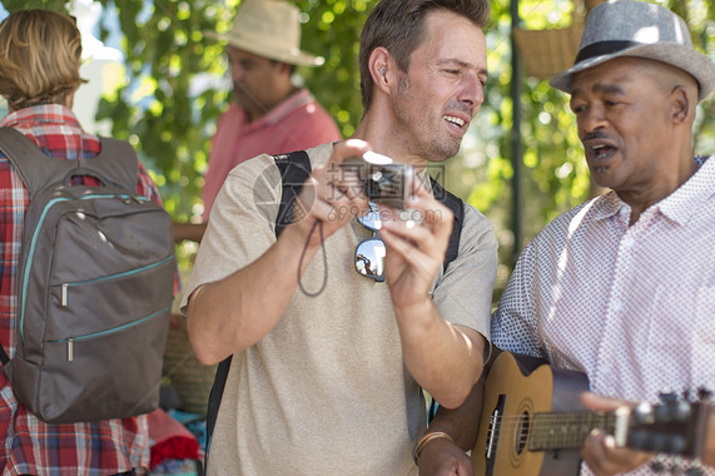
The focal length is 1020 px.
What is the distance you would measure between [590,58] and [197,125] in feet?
12.8

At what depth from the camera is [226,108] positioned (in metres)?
5.80

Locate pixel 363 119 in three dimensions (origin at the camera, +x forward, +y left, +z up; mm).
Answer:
(2080, -13, 241)

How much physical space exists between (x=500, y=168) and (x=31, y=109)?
4.82 m

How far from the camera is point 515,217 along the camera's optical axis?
186 inches

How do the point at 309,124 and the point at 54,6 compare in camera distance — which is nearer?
the point at 54,6

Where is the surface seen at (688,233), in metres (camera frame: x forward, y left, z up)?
(1.84, -0.59, 0.01)

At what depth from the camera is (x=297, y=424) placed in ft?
6.20

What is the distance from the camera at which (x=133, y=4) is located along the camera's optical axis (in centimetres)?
463

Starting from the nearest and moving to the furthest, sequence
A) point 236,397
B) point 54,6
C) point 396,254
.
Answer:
point 396,254 → point 236,397 → point 54,6

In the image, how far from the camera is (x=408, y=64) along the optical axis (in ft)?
6.61

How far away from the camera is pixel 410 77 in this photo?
6.59 ft

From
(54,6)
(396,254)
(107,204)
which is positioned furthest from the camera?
(54,6)

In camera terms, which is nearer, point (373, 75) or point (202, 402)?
point (373, 75)

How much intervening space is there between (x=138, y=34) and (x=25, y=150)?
8.44 feet

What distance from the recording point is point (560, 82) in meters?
2.02

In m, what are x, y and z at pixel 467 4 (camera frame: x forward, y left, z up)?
(2.04, -0.22, 0.47)

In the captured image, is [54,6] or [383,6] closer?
[383,6]

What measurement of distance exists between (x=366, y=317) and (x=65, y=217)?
0.82 m

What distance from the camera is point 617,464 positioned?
61.3 inches

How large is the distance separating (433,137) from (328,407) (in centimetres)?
55

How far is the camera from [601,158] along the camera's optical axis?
1890 millimetres

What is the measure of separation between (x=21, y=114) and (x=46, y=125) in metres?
0.06
